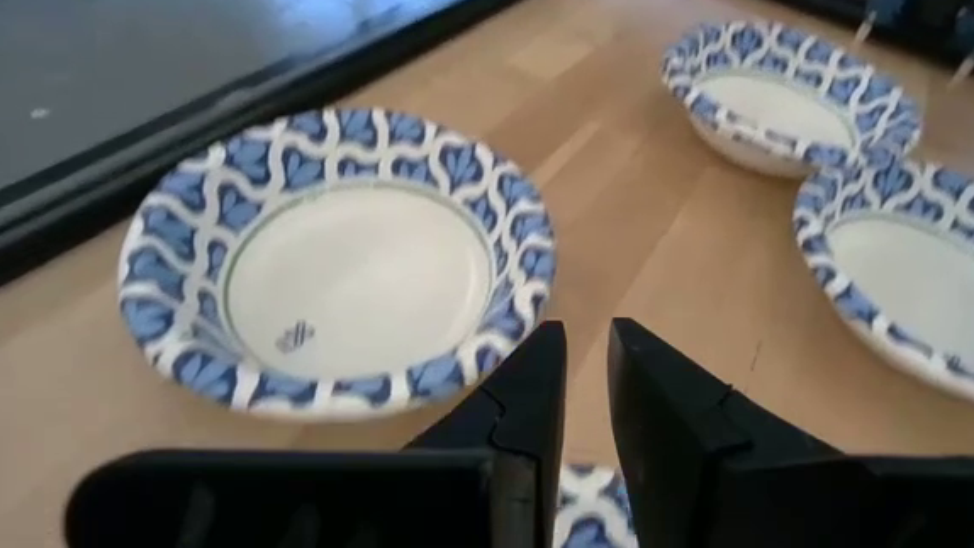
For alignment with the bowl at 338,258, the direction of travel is left.
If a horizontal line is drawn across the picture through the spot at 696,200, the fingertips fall below it.
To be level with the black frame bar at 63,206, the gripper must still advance 0.155 meters.
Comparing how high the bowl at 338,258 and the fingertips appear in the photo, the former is higher.
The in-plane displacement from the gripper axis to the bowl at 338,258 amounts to 0.114 meters left and 0.047 meters down.
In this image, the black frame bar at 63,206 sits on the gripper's left.
